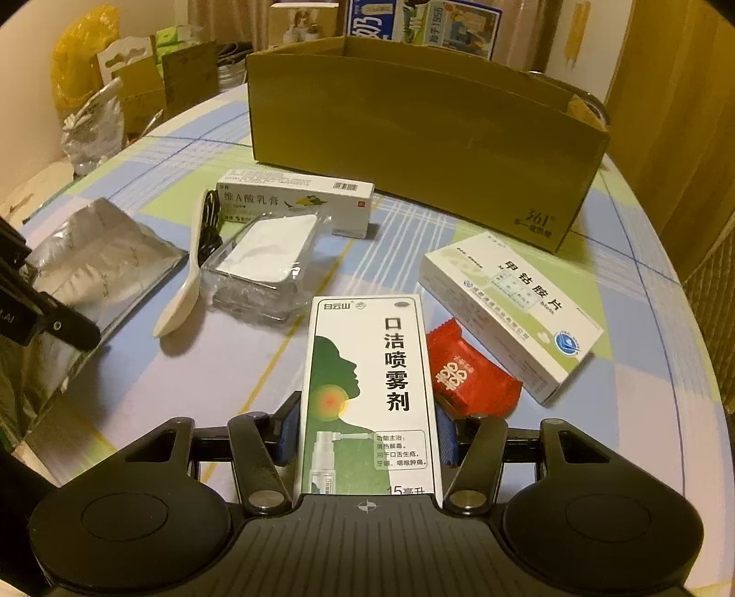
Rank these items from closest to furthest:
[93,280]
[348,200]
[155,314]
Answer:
[93,280], [155,314], [348,200]

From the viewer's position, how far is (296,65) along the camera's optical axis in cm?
23.8

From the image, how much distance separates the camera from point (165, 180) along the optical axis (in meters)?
0.309

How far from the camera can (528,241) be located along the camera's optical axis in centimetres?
27.8

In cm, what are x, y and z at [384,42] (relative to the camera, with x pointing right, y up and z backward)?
(2.6, 36.1, -34.8)

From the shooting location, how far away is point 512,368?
187mm

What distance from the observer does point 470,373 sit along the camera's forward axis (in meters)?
0.163

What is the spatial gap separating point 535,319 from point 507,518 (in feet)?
0.534

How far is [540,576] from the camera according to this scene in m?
0.035

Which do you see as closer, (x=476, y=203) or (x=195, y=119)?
(x=476, y=203)

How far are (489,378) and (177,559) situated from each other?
0.509 ft

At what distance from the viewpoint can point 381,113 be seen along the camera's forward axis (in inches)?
9.74

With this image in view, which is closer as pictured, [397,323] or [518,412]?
[397,323]

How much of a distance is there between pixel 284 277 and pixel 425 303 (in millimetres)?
93

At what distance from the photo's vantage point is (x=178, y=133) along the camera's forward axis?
1.302ft

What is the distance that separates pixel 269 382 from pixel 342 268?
0.098 metres

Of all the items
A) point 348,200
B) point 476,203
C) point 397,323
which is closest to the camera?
point 397,323

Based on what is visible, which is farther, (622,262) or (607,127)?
(607,127)

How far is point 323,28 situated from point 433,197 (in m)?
0.482

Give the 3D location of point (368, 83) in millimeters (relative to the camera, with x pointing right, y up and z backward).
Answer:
(3, 188, -231)

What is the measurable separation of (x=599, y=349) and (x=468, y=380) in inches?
5.17

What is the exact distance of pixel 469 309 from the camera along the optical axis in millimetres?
201

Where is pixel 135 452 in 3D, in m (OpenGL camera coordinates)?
(-0.054, -0.032, -0.063)
